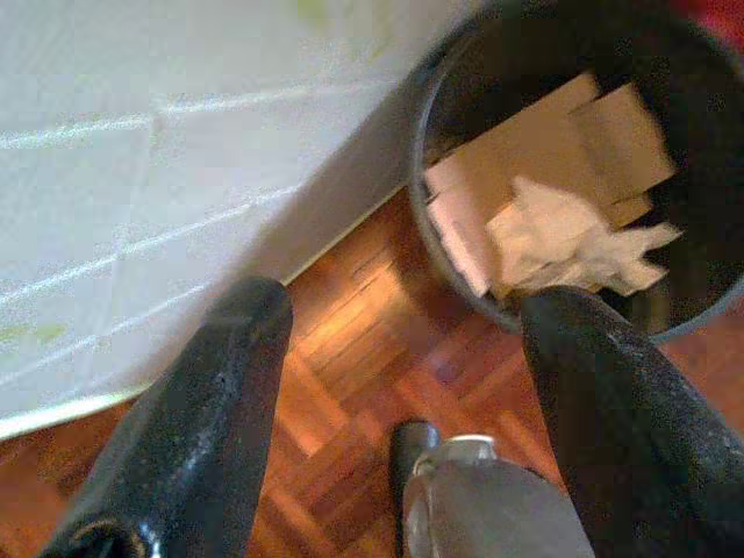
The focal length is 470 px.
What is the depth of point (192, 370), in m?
0.066
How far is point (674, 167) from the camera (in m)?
0.440
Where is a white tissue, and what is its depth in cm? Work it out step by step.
Position in the image: (553, 241)
Edge pixels: (489, 222), (660, 278)
Size in the image = √((660 - 489)² + (278 - 222)²) = 180 px
True size ≈ 16.1 cm
Distance = focal length × true size / size in the image = 470 × 16.1 / 180 = 42.0 cm
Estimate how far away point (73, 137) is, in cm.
15.9
